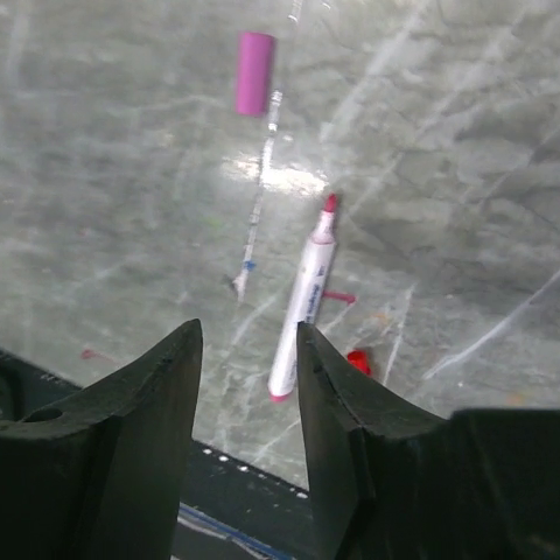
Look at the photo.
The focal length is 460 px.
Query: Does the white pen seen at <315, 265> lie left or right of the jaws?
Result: right
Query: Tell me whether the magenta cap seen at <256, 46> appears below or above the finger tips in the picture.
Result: above
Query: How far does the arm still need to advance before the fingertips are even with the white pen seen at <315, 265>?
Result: 5.6 cm
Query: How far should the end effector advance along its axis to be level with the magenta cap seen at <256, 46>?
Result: 10.2 cm
